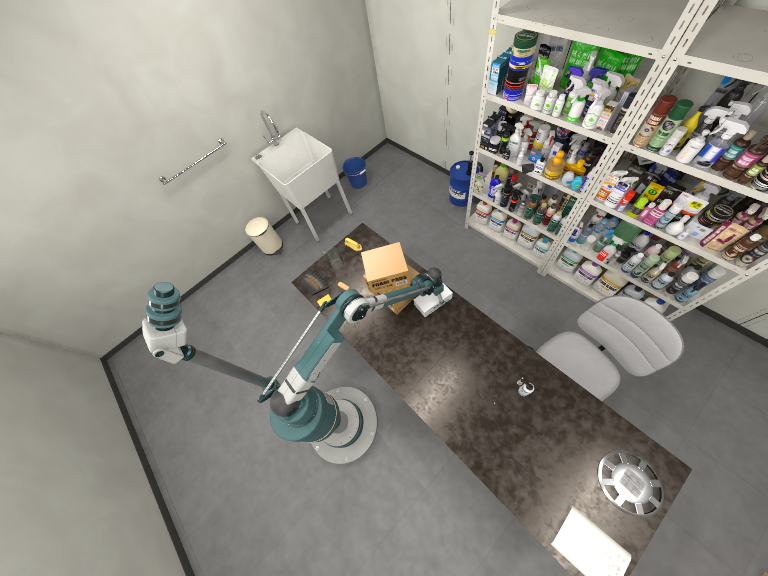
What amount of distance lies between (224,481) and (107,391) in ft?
4.775

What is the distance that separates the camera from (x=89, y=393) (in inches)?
100.57

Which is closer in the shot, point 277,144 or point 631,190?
point 631,190

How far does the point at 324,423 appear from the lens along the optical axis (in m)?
1.628

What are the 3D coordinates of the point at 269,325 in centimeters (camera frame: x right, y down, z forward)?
(-112.8, 37.0, 294.6)

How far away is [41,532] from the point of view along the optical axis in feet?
5.237

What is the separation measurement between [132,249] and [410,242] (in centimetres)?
253.7

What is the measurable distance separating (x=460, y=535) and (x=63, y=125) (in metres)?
3.693

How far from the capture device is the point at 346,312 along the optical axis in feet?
4.102

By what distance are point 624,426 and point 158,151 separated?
3.567 metres

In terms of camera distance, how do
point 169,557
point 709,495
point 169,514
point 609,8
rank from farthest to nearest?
point 169,514 → point 169,557 → point 709,495 → point 609,8

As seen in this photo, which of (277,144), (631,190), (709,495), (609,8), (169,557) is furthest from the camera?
(277,144)

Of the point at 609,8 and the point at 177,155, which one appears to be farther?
the point at 177,155

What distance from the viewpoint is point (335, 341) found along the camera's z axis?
130.7 cm

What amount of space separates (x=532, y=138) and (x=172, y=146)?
2735 mm

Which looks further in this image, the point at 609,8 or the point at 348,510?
the point at 348,510

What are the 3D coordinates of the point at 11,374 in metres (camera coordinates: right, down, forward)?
(-2.644, 0.614, 2.122)

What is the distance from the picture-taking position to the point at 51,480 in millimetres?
1821

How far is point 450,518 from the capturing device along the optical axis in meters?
2.026

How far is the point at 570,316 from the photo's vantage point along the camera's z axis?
253.8 cm

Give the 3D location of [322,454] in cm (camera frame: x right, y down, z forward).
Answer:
(-47.1, 127.6, 229.0)

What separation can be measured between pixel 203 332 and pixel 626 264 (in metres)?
3.677

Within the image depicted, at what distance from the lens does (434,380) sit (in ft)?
5.875
